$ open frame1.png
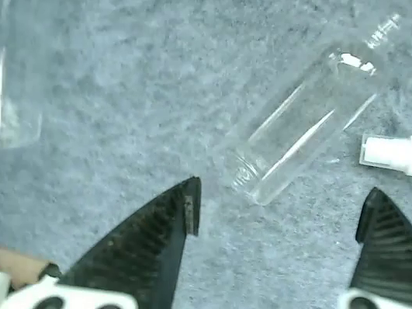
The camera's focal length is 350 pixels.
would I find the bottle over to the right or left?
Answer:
right
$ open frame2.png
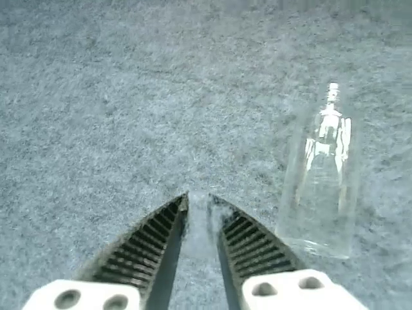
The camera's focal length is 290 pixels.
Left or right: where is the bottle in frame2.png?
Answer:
right
